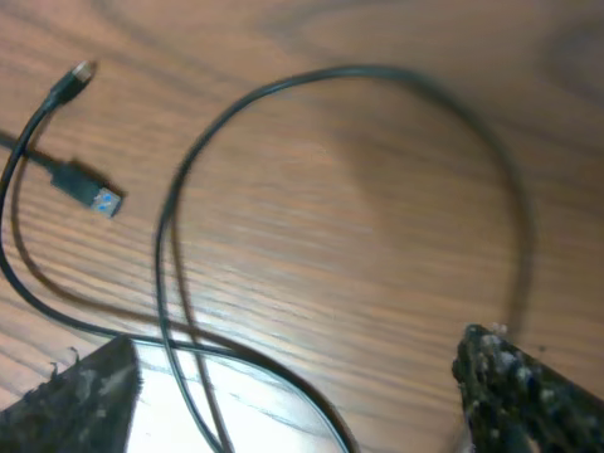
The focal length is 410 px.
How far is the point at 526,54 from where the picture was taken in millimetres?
199

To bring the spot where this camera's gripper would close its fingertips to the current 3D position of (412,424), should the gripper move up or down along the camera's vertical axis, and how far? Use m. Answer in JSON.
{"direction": "down", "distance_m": 0.064}

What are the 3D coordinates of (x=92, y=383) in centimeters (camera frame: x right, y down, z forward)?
(-3.9, 2.9, 7.3)

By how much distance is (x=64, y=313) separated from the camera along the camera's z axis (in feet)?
0.729

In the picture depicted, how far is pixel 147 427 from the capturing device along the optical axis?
0.715 ft

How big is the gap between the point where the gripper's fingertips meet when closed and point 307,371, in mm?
122

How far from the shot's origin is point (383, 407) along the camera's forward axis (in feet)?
0.677

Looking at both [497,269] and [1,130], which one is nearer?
[497,269]

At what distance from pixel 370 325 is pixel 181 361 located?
4.00 inches

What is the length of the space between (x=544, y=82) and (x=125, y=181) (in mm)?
218

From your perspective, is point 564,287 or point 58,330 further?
point 58,330

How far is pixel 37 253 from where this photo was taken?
224mm

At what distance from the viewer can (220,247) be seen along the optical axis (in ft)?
0.701

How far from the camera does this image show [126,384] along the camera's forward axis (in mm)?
88

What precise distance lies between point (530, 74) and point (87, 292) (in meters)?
0.255

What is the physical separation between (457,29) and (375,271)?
12.6 centimetres

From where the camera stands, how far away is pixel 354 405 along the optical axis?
20.8 centimetres

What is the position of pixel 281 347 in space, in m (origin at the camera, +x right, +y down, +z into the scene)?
(-0.011, 0.063, 0.211)

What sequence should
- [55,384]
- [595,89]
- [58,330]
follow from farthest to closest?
[58,330], [595,89], [55,384]

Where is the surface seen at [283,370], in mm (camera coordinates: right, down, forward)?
(-10, 74, 211)

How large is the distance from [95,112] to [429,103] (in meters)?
0.178

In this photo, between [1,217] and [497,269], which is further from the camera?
[1,217]

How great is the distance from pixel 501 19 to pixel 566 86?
0.045 metres

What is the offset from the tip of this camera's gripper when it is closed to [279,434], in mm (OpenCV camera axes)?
(-8, 74, 116)

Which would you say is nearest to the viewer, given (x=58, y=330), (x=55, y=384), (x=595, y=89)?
(x=55, y=384)

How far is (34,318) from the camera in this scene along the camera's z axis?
22.4 cm

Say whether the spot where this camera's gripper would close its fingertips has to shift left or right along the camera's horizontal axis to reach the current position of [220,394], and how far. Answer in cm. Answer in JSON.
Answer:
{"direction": "left", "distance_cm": 3.9}
